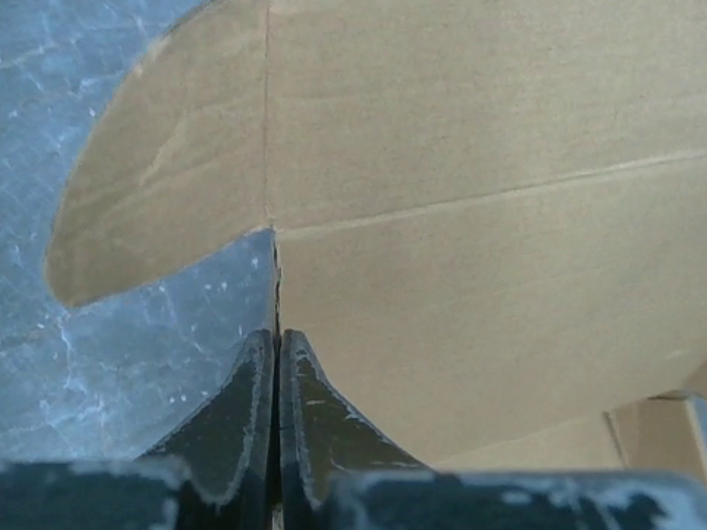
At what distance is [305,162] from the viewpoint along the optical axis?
14.6 cm

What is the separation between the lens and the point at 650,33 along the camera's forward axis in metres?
0.157

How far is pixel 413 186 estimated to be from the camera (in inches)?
6.44

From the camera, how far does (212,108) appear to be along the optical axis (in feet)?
0.419

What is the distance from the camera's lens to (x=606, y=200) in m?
0.198

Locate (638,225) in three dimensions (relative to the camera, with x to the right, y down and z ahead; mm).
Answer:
(91, -13, 214)

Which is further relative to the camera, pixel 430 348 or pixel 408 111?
pixel 430 348

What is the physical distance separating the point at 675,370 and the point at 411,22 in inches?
10.04

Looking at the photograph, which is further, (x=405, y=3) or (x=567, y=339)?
(x=567, y=339)

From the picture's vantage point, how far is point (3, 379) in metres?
0.374

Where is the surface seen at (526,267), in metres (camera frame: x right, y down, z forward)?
(0.055, 0.001, 0.210)

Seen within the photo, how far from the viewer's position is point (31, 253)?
1.300 ft

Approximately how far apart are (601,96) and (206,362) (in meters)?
0.301

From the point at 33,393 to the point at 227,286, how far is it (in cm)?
13.9

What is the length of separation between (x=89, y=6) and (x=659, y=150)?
0.411 meters

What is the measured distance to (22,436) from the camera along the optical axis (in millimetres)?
368

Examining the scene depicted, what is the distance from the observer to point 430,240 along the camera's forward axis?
182 millimetres

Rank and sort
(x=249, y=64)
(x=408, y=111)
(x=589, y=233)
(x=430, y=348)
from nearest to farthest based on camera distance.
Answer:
1. (x=249, y=64)
2. (x=408, y=111)
3. (x=589, y=233)
4. (x=430, y=348)

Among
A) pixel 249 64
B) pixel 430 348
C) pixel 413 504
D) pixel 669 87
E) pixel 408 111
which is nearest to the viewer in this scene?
pixel 413 504

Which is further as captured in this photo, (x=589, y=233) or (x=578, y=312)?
(x=578, y=312)

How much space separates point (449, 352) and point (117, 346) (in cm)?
24.3

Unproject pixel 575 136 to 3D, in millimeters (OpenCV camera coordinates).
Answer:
(57, -34, 173)

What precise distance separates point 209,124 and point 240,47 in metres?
0.017
